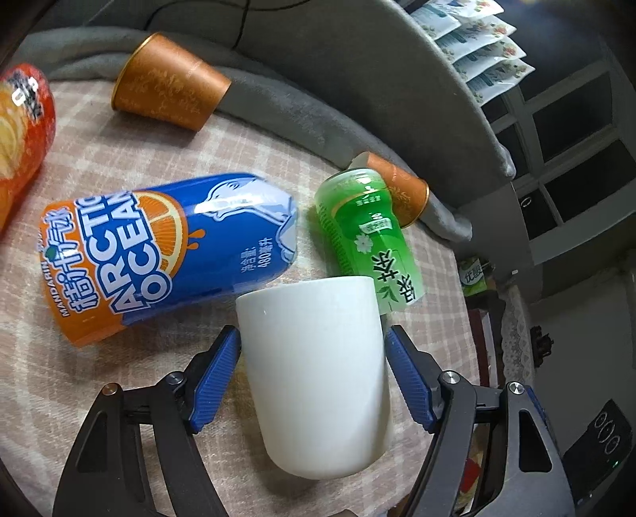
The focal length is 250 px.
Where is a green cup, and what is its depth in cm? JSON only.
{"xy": [366, 235], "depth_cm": 17.7}
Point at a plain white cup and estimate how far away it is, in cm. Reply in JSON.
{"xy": [318, 378], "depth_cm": 8.3}
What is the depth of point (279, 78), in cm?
19.4
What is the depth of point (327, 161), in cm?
26.5
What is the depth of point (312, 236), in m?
0.208
